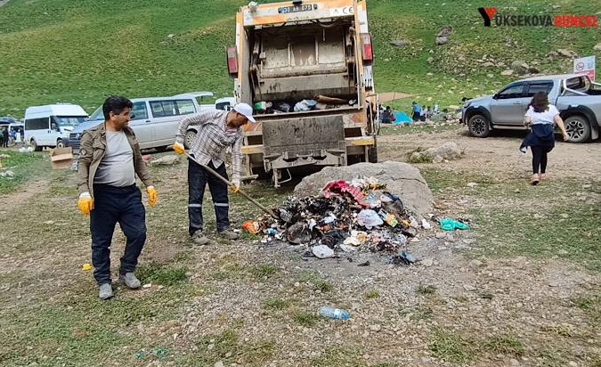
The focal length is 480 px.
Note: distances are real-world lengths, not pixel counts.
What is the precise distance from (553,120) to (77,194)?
7707mm

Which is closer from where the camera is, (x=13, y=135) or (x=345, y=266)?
(x=345, y=266)

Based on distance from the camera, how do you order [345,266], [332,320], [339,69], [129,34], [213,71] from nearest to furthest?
[332,320] < [345,266] < [339,69] < [213,71] < [129,34]

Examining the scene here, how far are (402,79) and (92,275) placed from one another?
1113 inches

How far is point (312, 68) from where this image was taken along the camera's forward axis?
7.80 m

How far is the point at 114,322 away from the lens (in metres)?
3.46

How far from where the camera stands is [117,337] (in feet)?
10.7

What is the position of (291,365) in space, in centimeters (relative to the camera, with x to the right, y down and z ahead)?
(-5, 105, 279)

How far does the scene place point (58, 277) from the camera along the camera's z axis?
14.4 ft

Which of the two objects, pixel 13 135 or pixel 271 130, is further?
pixel 13 135

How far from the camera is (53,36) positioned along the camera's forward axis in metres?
41.5

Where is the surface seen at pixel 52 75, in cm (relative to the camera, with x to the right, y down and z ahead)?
(-1771, -774, 3451)

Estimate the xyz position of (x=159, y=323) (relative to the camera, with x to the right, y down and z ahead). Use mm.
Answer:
(-992, 988, 3402)

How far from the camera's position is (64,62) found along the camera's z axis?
121 feet

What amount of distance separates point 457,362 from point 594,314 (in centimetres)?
113

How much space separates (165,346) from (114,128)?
1755 mm

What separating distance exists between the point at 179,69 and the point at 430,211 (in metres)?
33.6

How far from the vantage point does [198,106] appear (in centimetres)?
1430

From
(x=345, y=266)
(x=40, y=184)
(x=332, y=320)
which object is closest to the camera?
(x=332, y=320)

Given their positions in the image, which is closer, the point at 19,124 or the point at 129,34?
the point at 19,124

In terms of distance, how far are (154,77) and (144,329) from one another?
3363 centimetres

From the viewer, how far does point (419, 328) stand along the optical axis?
10.2ft

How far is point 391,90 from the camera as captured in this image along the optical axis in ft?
92.7
